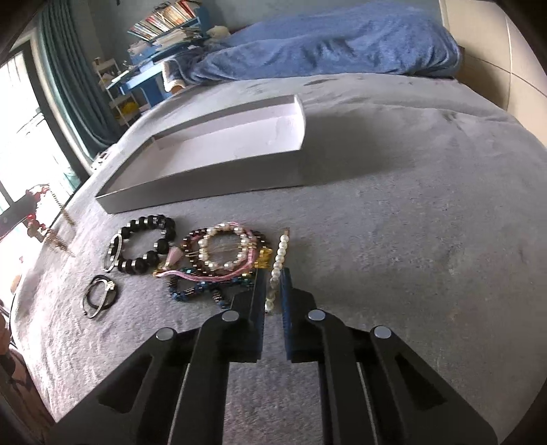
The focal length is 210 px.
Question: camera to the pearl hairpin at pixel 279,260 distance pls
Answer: 5.3 in

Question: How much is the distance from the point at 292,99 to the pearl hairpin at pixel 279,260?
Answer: 10.5 in

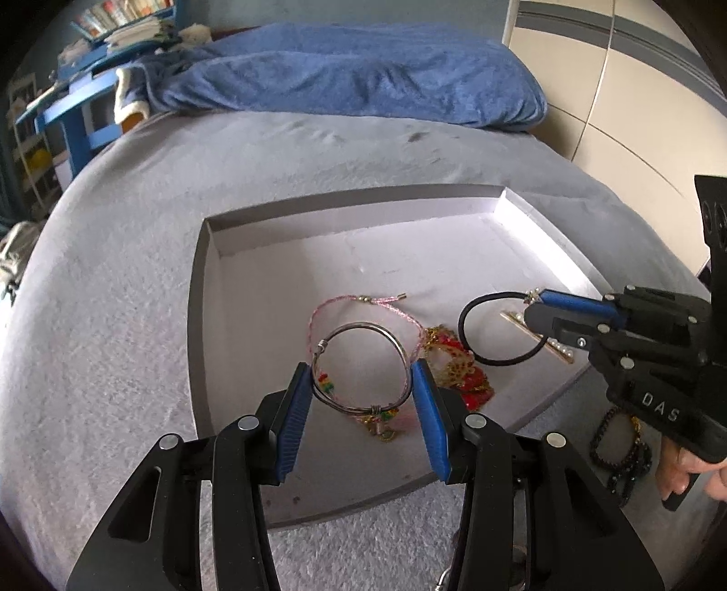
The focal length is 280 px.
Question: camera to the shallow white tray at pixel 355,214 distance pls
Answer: 8.5 in

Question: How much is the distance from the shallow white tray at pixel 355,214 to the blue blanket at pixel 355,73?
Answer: 26.3 in

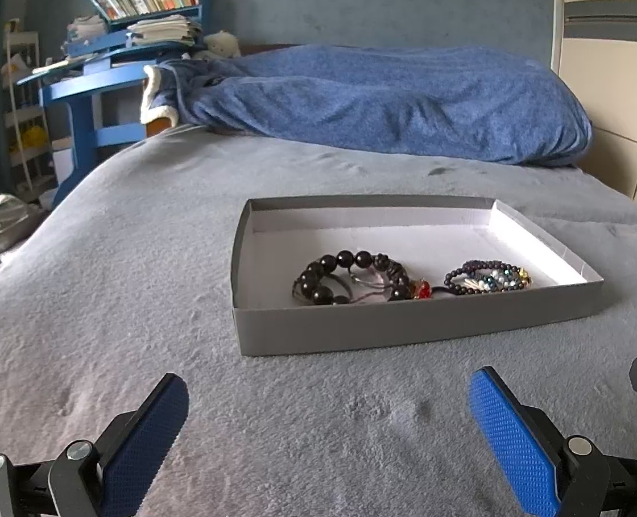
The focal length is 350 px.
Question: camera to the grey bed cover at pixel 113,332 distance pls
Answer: 8.2 in

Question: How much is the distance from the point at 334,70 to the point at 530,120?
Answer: 25.1 in

